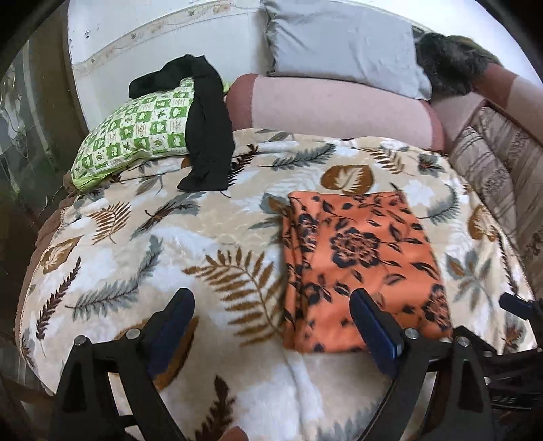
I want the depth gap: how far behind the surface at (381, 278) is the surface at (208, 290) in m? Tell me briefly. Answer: Looks like 0.042 metres.
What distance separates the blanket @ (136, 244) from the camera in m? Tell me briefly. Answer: That's 0.315 metres.
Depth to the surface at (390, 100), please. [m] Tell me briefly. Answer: I'd estimate 0.515 metres.
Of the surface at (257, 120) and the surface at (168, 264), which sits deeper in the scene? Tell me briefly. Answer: Looks like the surface at (257, 120).
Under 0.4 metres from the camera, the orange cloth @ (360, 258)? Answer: yes
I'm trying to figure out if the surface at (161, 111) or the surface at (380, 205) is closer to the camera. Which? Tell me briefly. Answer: I'd say the surface at (380, 205).
